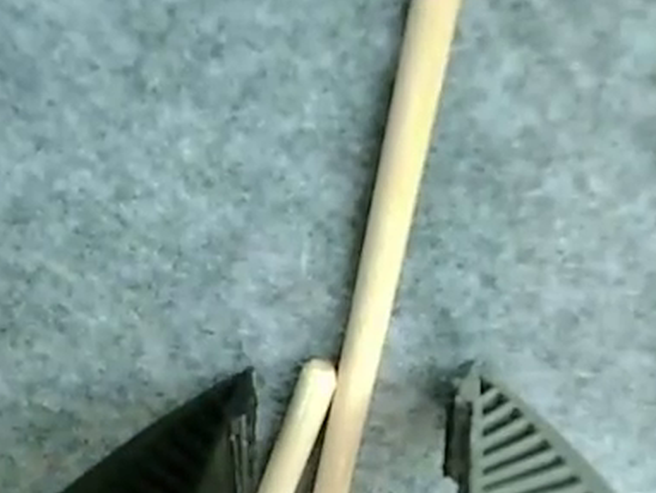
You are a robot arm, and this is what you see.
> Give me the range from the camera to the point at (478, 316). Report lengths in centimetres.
13.9 cm
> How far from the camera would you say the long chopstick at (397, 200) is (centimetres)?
12.3 cm
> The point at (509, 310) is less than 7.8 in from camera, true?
yes
